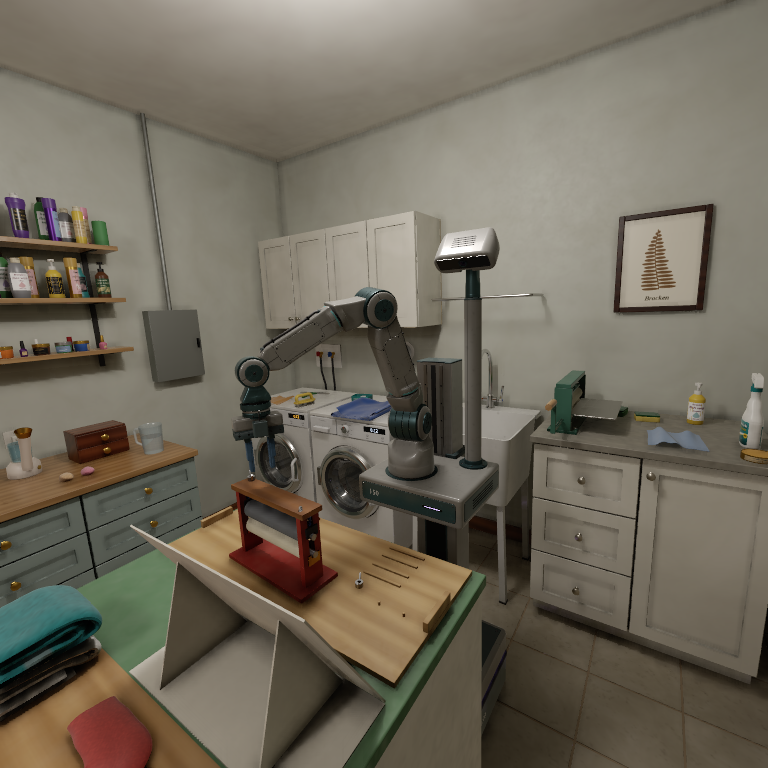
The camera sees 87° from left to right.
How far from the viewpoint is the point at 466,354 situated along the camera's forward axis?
1.22 meters

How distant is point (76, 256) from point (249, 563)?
2.01m

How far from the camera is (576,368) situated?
215.0cm

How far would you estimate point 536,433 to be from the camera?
1753 mm

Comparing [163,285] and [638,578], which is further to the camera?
[163,285]

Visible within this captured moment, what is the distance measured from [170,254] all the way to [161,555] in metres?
2.02

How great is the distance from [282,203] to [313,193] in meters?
0.33

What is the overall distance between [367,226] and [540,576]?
2.04 meters

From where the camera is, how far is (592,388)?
6.966 ft

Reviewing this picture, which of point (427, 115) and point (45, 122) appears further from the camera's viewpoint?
point (427, 115)

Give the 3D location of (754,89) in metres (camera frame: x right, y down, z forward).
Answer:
(1.478, -1.175, 1.600)

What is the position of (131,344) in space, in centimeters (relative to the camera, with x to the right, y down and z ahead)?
(-146.2, -22.9, 232.3)

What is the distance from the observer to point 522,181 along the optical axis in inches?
84.09

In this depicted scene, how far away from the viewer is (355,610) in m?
0.82

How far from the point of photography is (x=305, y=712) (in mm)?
602

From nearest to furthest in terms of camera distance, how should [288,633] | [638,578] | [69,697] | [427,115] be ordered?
1. [288,633]
2. [69,697]
3. [638,578]
4. [427,115]

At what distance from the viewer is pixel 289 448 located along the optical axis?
8.703 feet

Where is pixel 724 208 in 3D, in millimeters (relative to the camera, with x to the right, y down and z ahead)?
(1452, -749, 1711)

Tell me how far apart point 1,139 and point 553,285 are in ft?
8.92

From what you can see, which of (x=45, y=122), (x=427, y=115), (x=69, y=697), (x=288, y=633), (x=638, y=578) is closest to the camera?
(x=288, y=633)

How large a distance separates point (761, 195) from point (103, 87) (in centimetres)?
303.7

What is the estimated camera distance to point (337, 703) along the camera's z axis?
0.64 metres

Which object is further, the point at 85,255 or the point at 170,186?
the point at 170,186
